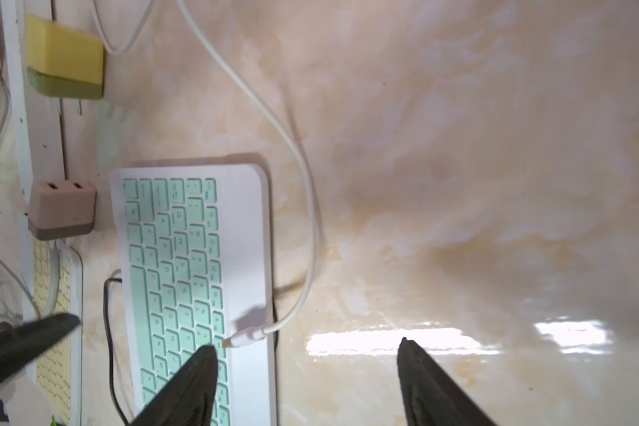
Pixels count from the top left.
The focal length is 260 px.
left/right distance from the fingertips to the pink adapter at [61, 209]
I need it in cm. Something like 22.0 centimeters left.
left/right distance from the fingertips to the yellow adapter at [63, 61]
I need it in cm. Something like 18.7 centimeters left.
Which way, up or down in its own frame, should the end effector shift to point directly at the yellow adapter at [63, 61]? It's up in the gripper's frame.
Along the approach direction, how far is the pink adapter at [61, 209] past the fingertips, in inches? Close to 5.7 inches.
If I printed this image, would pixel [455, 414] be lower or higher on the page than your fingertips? In the image, pixel [455, 414] appears lower than the fingertips.
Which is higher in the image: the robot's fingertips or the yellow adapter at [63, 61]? In the image, the yellow adapter at [63, 61] appears higher than the robot's fingertips.
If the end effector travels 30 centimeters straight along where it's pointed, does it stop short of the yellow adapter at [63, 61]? no
